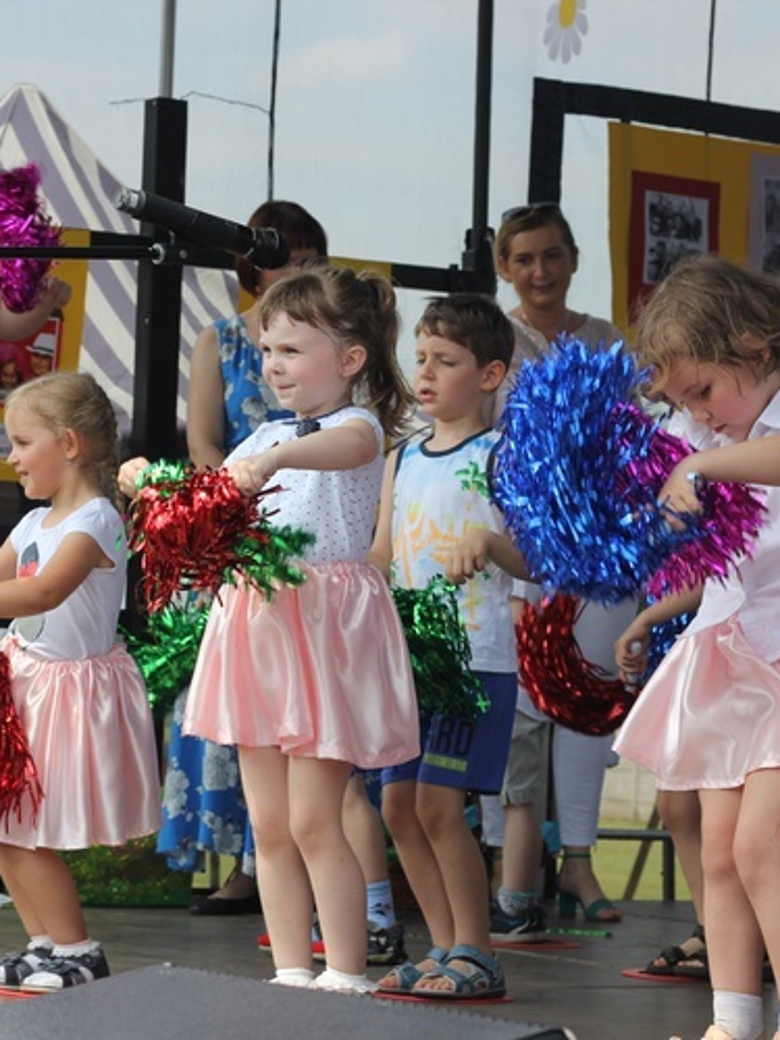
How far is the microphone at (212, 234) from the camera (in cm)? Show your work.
Edges: (117, 195), (289, 258)
True span across the view ≈ 27.1 cm
Apparent span = √((289 - 117)² + (258 - 195)²) = 183 px
Focal length ≈ 2210 px
Distance from the camera = focal length · true span / apparent span = 2210 · 27.1 / 183 = 327.3 cm
